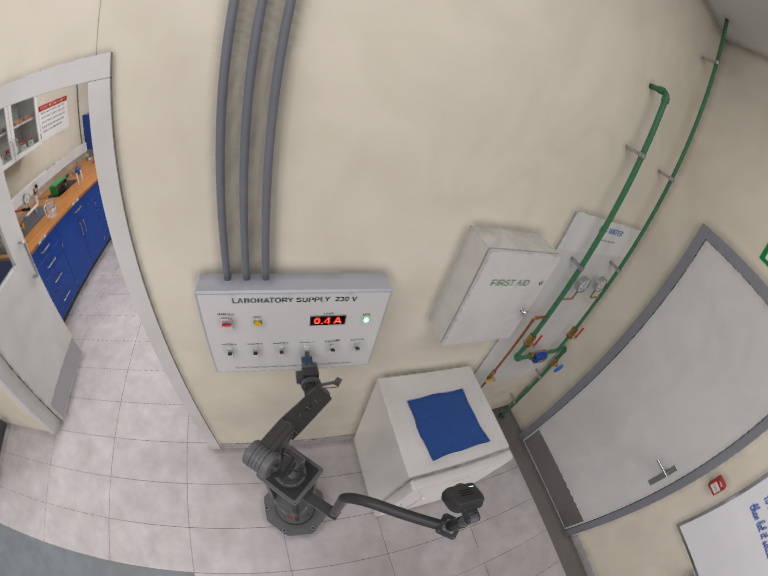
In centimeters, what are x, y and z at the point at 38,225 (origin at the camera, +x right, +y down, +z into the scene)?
(-308.0, -55.7, 152.9)

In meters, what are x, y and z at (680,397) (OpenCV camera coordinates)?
(1.598, 0.590, 1.082)

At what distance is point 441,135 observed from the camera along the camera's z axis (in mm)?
778

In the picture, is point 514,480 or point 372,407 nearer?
point 372,407

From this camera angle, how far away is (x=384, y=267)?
3.451 ft

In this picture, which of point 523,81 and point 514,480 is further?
point 514,480

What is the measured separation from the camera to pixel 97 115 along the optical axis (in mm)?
445

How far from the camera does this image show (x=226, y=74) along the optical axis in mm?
501

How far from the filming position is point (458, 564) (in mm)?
1438

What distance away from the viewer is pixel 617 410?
4.848ft

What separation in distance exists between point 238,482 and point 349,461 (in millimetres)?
765

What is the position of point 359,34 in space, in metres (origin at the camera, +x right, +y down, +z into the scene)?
(-0.055, -0.572, 0.548)

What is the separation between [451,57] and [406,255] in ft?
2.074

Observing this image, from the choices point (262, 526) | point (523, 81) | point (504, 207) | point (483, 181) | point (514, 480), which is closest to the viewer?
point (523, 81)

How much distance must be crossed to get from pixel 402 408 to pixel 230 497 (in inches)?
50.71

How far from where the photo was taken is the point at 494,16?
55.8 centimetres

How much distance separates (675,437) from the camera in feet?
3.471

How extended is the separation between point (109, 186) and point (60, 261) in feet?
8.324

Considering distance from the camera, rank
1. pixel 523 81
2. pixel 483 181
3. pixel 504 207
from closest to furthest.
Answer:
1. pixel 523 81
2. pixel 483 181
3. pixel 504 207

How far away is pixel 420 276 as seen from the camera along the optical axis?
3.697 feet

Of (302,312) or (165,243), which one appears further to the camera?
(302,312)

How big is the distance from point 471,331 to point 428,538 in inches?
58.96

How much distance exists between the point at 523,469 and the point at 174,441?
102.99 inches
